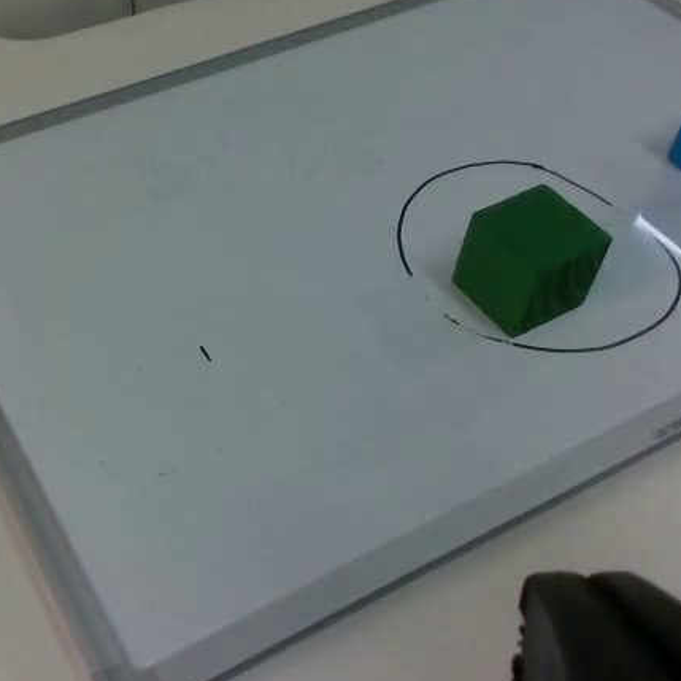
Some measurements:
The green cube is approximately 0.075m in width.
The whiteboard at (248, 407) appears at a camera distance of 0.484m.
